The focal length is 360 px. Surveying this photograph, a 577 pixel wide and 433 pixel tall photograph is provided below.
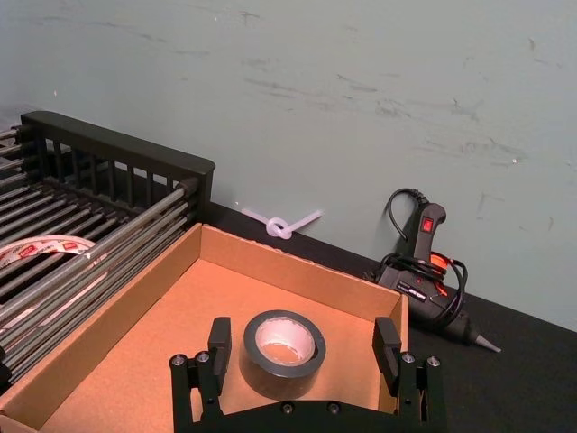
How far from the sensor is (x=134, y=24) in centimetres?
39.4

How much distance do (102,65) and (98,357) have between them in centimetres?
36.1

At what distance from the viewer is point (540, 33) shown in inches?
10.77

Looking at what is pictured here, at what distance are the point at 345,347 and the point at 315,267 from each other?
7.3cm

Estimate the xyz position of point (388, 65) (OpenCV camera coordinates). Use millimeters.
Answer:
(89, -142, 321)

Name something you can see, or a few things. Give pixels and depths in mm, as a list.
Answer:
- silver tape (284, 353): 276 mm

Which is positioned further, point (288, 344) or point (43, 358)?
point (288, 344)

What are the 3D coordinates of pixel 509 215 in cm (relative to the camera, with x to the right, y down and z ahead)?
(21.0, -0.6, 33.8)

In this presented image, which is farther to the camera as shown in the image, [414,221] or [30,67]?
[30,67]

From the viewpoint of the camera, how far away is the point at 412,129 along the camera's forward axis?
0.337m

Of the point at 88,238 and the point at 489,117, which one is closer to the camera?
the point at 489,117

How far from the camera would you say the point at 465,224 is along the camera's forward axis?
0.357 meters

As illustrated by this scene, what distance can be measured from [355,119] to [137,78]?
26.8cm

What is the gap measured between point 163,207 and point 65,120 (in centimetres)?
19.1

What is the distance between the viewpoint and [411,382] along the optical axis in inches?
5.74

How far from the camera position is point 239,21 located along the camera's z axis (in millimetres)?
351

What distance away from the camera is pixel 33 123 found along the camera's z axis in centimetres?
36.1

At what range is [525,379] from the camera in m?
0.298
